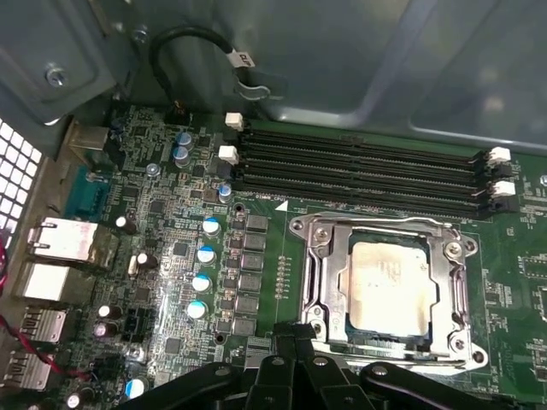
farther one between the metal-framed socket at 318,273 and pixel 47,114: The metal-framed socket at 318,273
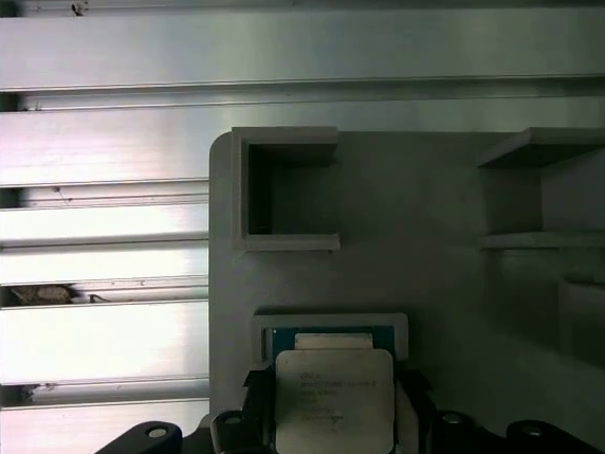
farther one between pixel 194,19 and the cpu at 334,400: Pixel 194,19
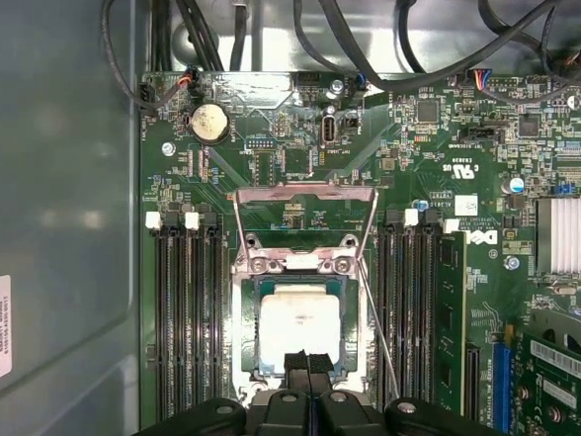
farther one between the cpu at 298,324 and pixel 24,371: The cpu at 298,324
